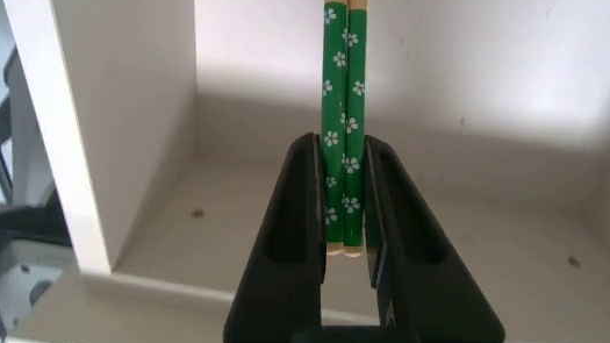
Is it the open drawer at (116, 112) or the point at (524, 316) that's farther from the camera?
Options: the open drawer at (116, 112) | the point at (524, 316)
the point at (524, 316)
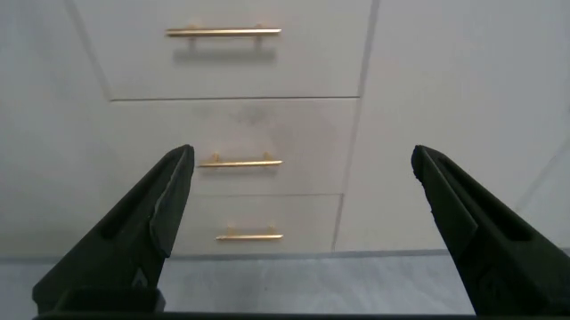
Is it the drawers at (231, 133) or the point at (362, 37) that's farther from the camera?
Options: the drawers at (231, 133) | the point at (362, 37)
the drawers at (231, 133)
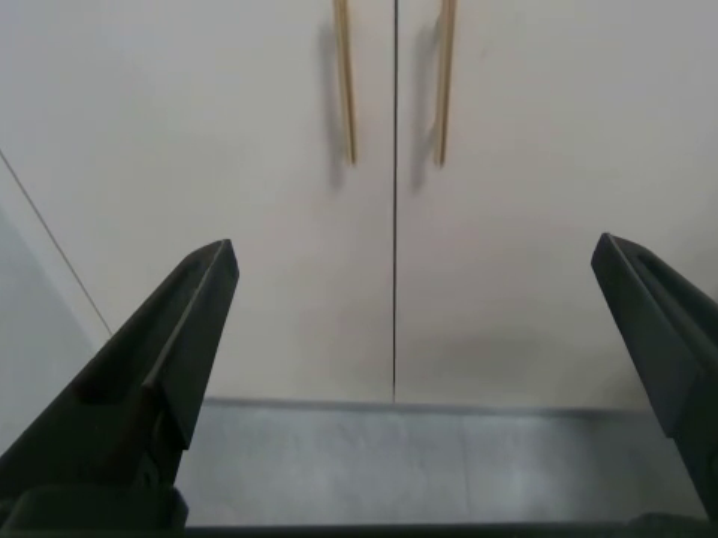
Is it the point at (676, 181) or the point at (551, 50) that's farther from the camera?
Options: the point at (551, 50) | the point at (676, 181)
the point at (676, 181)
